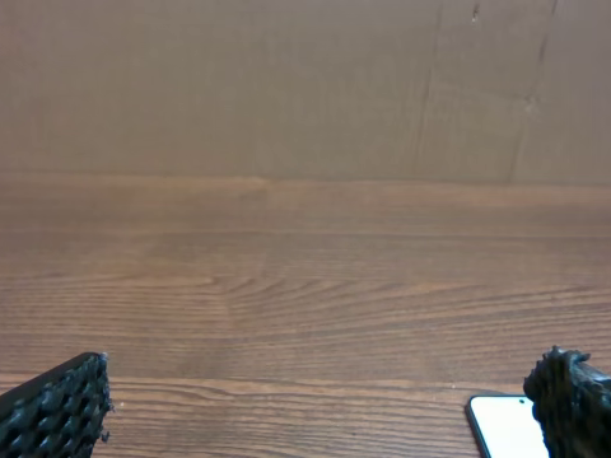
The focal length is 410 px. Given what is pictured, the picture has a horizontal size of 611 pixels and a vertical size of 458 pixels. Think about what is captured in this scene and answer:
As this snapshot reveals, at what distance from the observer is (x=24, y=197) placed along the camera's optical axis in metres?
0.541

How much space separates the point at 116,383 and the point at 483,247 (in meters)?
0.383

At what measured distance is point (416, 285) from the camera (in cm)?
39.8

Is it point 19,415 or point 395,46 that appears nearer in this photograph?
point 19,415

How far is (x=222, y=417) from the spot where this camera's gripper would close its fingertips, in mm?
205

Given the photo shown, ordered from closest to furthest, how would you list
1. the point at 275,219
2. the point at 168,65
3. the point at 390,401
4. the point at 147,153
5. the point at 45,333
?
the point at 390,401 < the point at 45,333 < the point at 275,219 < the point at 168,65 < the point at 147,153

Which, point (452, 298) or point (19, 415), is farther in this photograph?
point (452, 298)

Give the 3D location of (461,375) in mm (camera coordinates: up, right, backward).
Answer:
(-109, 116, -304)

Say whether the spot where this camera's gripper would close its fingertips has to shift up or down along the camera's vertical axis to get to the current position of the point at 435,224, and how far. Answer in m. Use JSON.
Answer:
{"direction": "up", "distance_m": 0.039}

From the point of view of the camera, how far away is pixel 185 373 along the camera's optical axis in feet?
0.991

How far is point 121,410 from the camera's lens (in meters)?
0.274

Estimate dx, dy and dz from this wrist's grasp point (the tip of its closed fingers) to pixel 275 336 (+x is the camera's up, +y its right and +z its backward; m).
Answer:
(-0.053, -0.024, -0.240)

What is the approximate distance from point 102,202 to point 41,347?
256 millimetres

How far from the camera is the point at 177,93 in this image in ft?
1.859

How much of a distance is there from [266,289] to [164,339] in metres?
0.100

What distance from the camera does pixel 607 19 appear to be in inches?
20.41

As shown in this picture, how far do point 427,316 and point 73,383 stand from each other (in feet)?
1.052

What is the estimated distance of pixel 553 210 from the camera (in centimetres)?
54.3

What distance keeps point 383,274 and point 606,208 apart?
363 millimetres

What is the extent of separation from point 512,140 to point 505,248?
0.701ft

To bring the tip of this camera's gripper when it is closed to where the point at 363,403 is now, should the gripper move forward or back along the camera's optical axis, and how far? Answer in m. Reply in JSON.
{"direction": "forward", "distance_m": 0.187}

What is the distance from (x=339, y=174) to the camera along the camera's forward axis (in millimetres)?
617

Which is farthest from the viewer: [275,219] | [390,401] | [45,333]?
[275,219]

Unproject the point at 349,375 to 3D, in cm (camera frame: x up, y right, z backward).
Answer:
(-10.8, 3.2, -30.2)

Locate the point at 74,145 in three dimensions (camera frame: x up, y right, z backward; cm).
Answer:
(12.2, -33.7, -60.2)

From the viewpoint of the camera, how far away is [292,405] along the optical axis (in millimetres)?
280

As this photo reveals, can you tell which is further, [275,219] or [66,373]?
[275,219]
